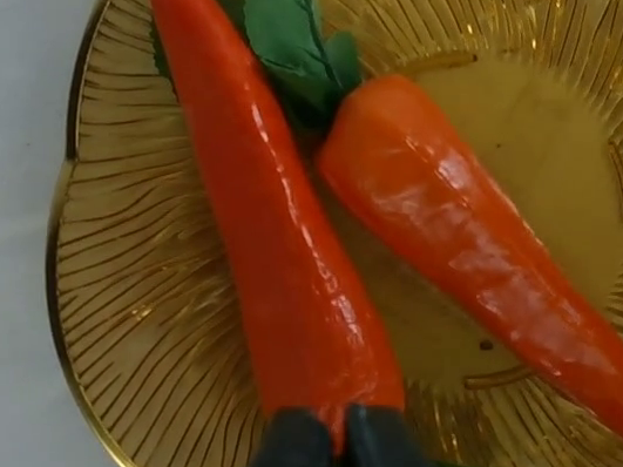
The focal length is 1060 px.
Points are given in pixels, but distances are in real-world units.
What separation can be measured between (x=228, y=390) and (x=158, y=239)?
0.049 metres

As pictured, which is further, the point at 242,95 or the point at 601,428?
the point at 601,428

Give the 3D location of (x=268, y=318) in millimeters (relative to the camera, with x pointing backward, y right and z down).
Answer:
(-285, -12, 23)

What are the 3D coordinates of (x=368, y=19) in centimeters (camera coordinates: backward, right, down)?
(-31.1, 1.7, -6.3)

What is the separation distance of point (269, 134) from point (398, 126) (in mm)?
34

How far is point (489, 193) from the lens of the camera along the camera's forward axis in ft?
0.950

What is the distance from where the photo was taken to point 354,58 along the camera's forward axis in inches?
11.92

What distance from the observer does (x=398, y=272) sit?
0.322 metres

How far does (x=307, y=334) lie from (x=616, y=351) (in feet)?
0.295

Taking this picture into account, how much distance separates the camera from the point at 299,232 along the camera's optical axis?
0.917ft

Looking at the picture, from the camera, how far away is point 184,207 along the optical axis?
0.306m

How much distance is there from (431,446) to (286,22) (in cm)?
13.5

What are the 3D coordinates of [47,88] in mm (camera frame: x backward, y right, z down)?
(-315, -79, -43)

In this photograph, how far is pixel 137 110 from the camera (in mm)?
290

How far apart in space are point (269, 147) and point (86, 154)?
4.8 centimetres

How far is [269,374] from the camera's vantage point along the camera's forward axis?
28.9 centimetres

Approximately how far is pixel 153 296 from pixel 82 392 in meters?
0.035

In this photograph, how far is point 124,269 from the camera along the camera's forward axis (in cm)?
29.5

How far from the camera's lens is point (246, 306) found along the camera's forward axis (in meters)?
0.290
